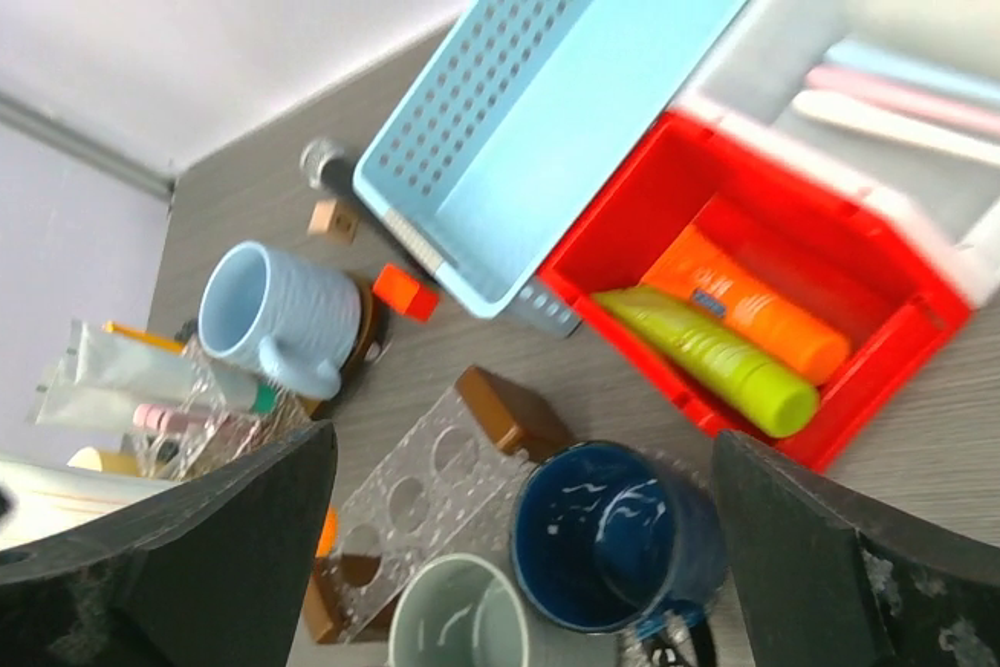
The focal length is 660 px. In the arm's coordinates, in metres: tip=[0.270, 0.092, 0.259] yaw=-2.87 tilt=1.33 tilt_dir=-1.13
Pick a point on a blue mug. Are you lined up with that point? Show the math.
Blue mug: at (282, 305)
Spot straight below the gripper: (796, 556)
Gap right in the picture ~ -0.306 m
Gap up in the picture ~ 0.184 m
Picture right, in the arm's axes = (cos(yaw), sin(yaw)) = (cos(-2.87), sin(-2.87)) = (-0.963, -0.268)
Picture up, in the arm's axes = (-sin(yaw), cos(yaw)) = (0.268, -0.963)
Move = gap right * picture right + gap up * picture up = -0.306 * (-0.963, -0.268) + 0.184 * (0.268, -0.963) = (0.344, -0.095) m
Target = tip + move = (0.270, 0.092) + (0.344, -0.095) = (0.614, -0.003) m
Distance to move = sqrt(0.344**2 + (-0.095)**2) = 0.357 m
Lined up (within 0.02 m)? 0.357 >= 0.02, so no
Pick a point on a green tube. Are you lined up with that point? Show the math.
Green tube: at (750, 381)
Spot straight below the gripper: (796, 556)
Gap right in the picture ~ 0.007 m (as if seen from straight overhead; perspective puts the point's pixel left of the landing spot)
Gap up in the picture ~ 0.071 m
Picture right, in the arm's axes = (cos(yaw), sin(yaw)) = (cos(-2.87), sin(-2.87)) = (-0.963, -0.268)
Picture up, in the arm's axes = (-sin(yaw), cos(yaw)) = (0.268, -0.963)
Move = gap right * picture right + gap up * picture up = 0.007 * (-0.963, -0.268) + 0.071 * (0.268, -0.963) = (0.012, -0.070) m
Target = tip + move = (0.270, 0.092) + (0.012, -0.070) = (0.282, 0.022) m
Distance to move = sqrt(0.012**2 + (-0.070)**2) = 0.071 m
Lined up (within 0.02 m)? 0.071 >= 0.02, so no
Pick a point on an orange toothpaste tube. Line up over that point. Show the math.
Orange toothpaste tube: at (696, 274)
Spot straight below the gripper: (796, 556)
Gap right in the picture ~ -0.026 m
Gap up in the picture ~ 0.158 m
Picture right, in the arm's axes = (cos(yaw), sin(yaw)) = (cos(-2.87), sin(-2.87)) = (-0.963, -0.268)
Picture up, in the arm's axes = (-sin(yaw), cos(yaw)) = (0.268, -0.963)
Move = gap right * picture right + gap up * picture up = -0.026 * (-0.963, -0.268) + 0.158 * (0.268, -0.963) = (0.067, -0.145) m
Target = tip + move = (0.270, 0.092) + (0.067, -0.145) = (0.337, -0.053) m
Distance to move = sqrt(0.067**2 + (-0.145)**2) = 0.160 m
Lined up to begin with (within 0.02 m)? 0.160 >= 0.02, so no
